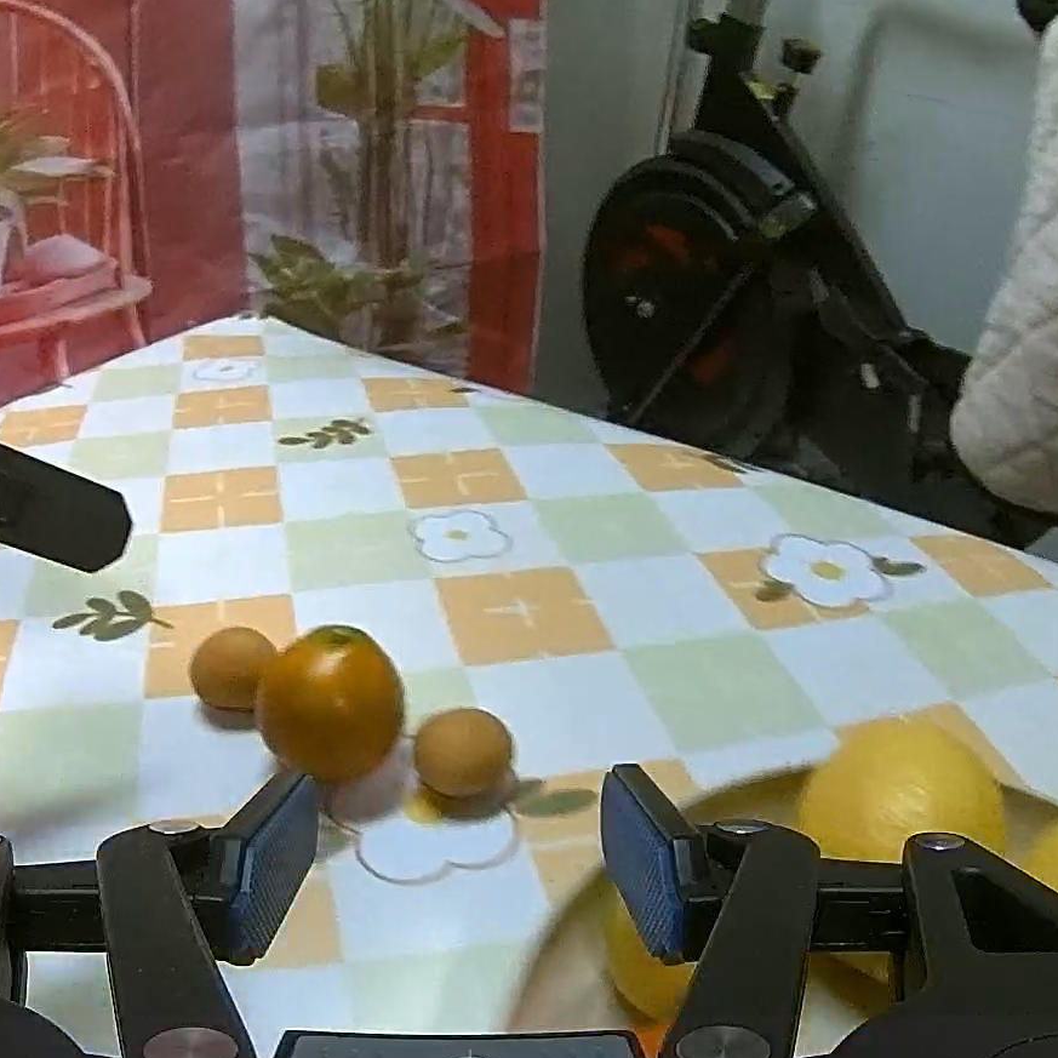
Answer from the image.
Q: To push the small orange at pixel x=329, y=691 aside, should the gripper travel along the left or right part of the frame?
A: left
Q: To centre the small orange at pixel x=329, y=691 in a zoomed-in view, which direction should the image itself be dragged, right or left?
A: right
